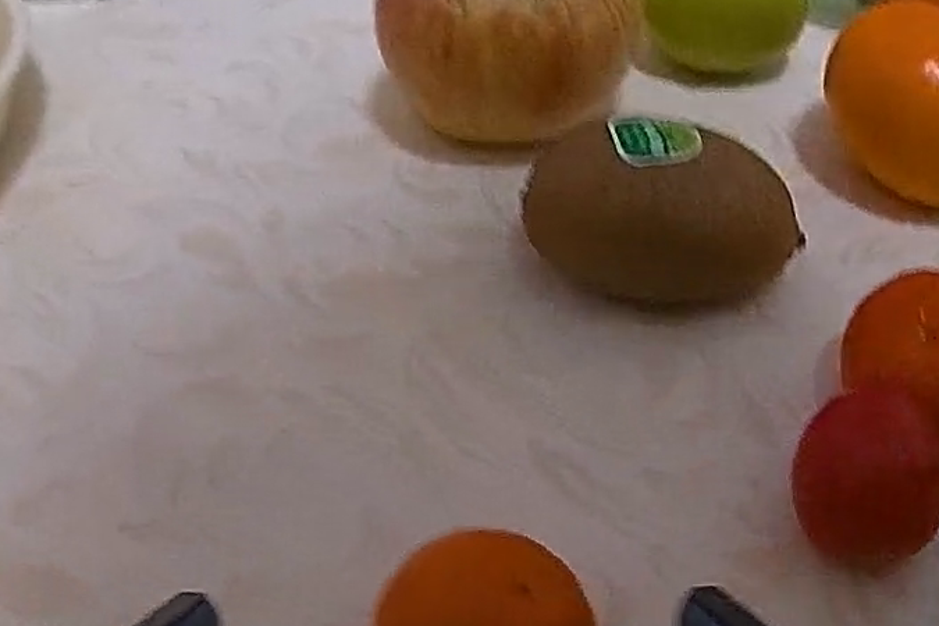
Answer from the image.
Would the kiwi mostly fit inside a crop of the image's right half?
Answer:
yes
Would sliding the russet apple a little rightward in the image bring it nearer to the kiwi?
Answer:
yes
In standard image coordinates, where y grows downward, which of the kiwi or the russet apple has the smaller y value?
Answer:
the russet apple
